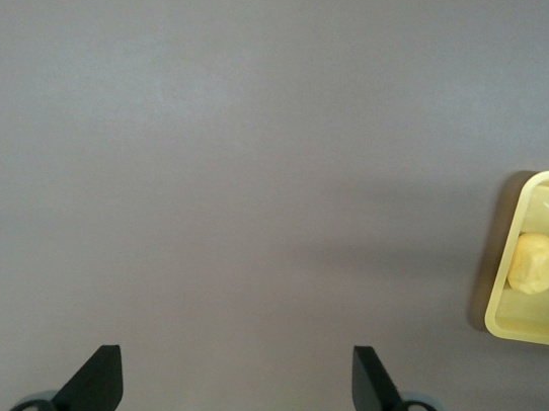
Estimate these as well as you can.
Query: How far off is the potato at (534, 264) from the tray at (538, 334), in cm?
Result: around 13.4 cm
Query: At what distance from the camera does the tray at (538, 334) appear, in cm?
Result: around 62.4 cm
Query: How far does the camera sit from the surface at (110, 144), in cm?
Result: around 59.5 cm
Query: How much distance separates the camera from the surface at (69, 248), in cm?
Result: around 62.8 cm
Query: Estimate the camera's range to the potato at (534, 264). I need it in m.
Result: around 0.578 m
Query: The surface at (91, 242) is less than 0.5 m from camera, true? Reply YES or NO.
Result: NO
